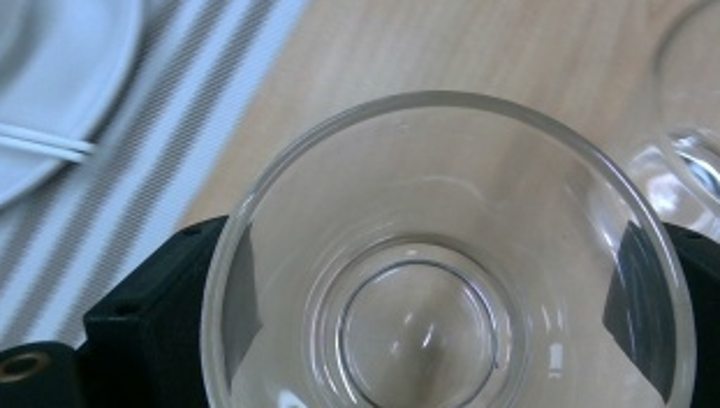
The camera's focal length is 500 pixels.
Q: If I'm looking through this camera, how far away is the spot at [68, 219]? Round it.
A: The camera is 23 cm from the spot at [68, 219].
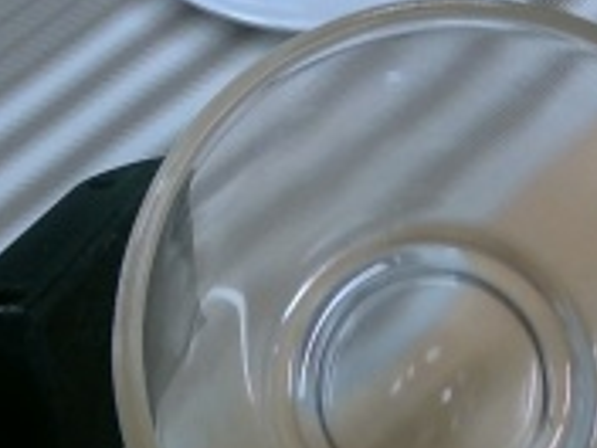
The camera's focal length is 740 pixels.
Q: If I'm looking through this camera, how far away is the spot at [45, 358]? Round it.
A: The camera is 7 cm from the spot at [45, 358].
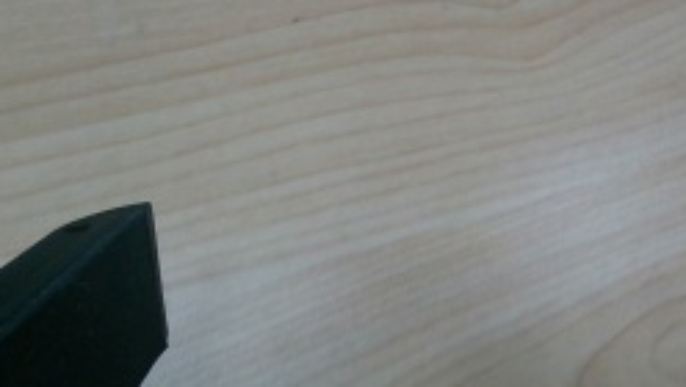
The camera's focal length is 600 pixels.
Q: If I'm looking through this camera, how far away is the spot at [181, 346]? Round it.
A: The camera is 13 cm from the spot at [181, 346].
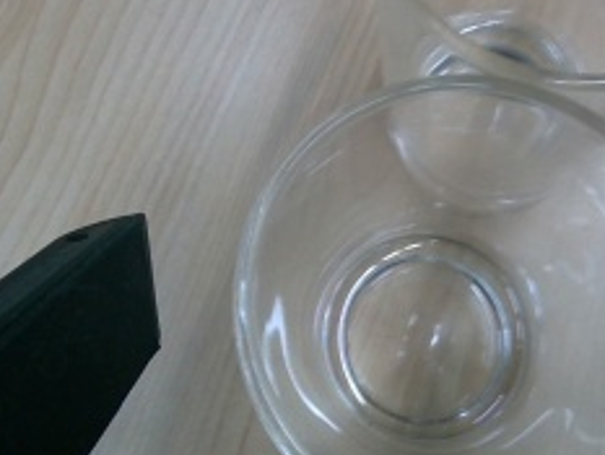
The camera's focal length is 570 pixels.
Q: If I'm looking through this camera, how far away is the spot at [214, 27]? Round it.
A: The camera is 20 cm from the spot at [214, 27].
